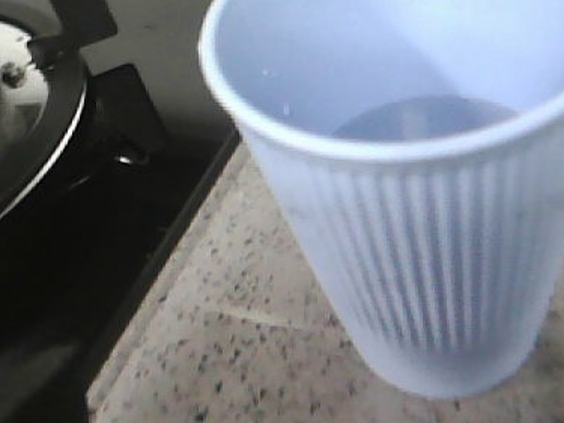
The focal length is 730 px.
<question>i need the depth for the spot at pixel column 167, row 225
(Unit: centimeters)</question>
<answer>25.9 centimeters.</answer>
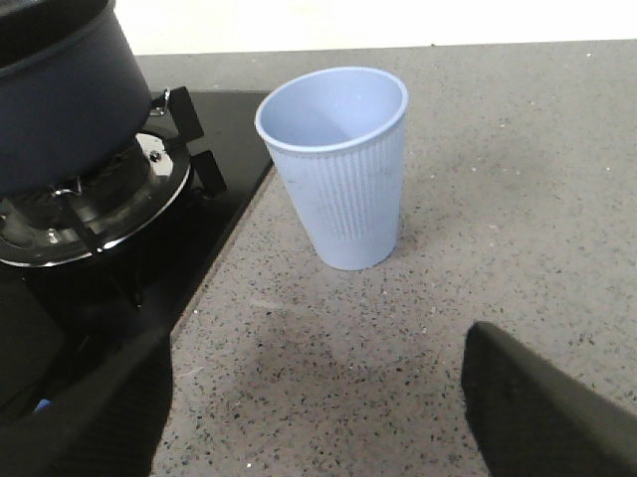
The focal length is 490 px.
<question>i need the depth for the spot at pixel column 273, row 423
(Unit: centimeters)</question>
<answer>25.1 centimeters.</answer>
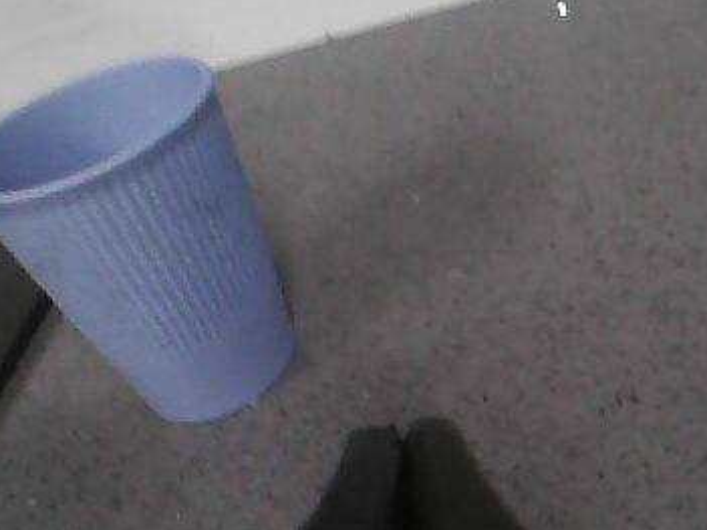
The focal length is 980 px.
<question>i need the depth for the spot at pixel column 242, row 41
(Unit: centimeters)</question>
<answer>59.6 centimeters.</answer>
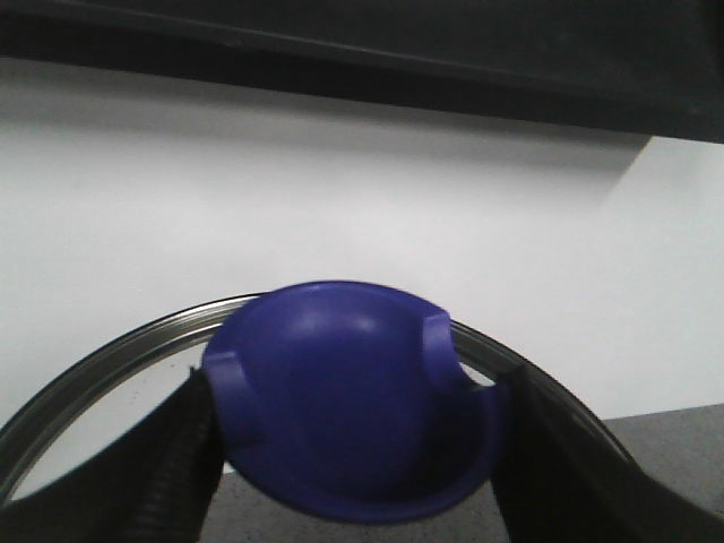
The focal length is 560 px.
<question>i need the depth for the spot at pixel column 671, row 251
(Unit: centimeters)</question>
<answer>46.7 centimeters.</answer>
